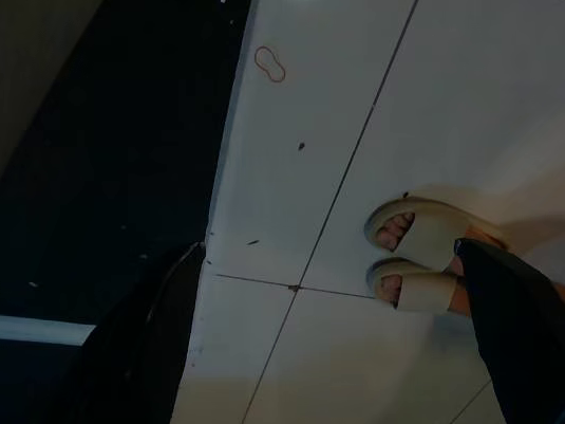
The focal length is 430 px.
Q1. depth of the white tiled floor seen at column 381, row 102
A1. 584 millimetres

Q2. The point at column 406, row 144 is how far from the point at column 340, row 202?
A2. 137 millimetres

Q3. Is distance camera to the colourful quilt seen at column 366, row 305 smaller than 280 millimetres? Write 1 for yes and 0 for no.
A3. no colourful quilt in view

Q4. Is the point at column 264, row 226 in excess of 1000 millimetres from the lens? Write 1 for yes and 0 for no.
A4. 0

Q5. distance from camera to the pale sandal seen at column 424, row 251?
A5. 733 millimetres

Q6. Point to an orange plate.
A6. can't see any orange plate

